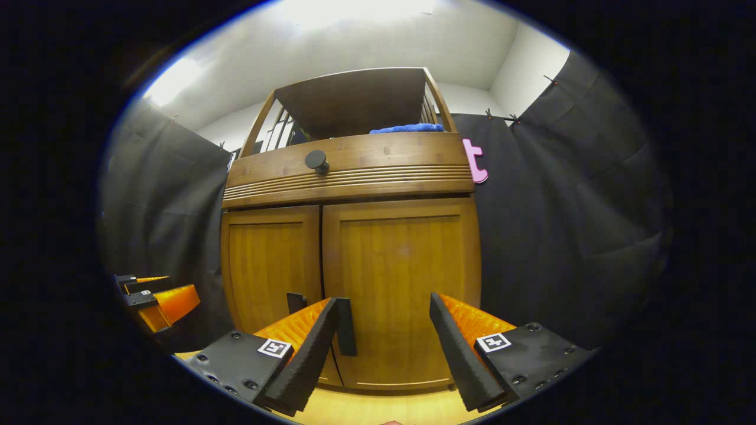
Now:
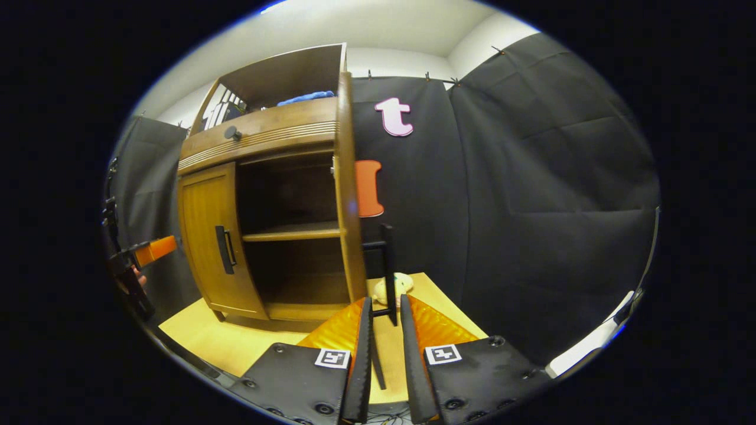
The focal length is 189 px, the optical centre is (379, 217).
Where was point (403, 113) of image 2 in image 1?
[476, 157]
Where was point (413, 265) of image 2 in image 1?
hidden
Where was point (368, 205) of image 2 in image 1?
hidden
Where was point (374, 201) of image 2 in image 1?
hidden
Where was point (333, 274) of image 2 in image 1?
hidden
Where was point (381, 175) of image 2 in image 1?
hidden
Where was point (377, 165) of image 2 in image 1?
hidden
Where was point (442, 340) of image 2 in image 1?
on the gripper
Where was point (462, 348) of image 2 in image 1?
on the gripper
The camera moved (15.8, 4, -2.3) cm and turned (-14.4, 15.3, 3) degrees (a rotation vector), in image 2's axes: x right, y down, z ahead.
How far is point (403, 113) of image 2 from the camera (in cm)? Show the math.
In image 1: (476, 157)
Lens distortion: too large to triangulate
Depth ≈ 101.0 cm
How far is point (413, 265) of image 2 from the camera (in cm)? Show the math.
In image 1: hidden, so can't triangulate
Depth ≈ 105.5 cm
